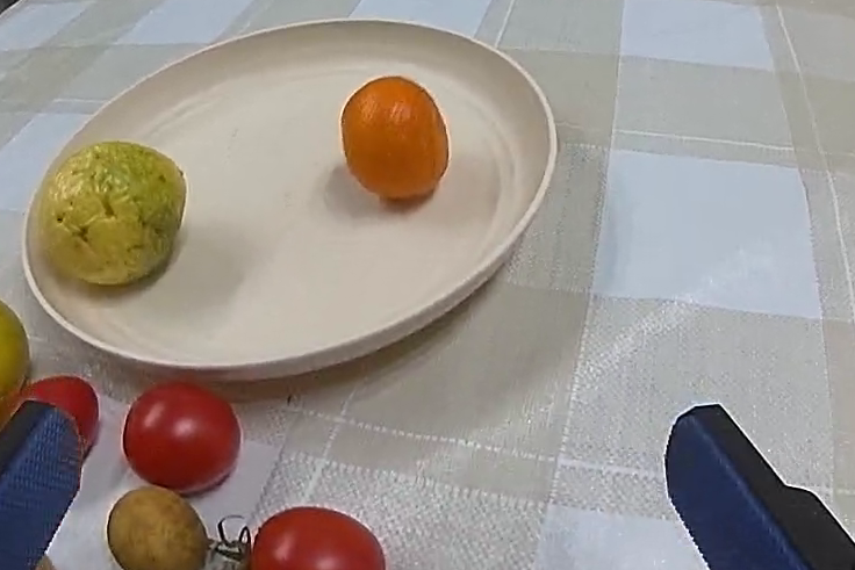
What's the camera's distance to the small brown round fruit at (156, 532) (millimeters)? about 158 mm
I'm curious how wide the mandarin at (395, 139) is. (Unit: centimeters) about 3.8 cm
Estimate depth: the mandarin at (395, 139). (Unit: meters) about 0.247 m
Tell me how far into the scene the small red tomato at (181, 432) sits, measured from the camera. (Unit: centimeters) about 17.7 cm
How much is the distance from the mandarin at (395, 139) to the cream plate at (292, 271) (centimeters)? about 5.8 cm
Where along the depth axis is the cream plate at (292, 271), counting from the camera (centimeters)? about 24.7 cm
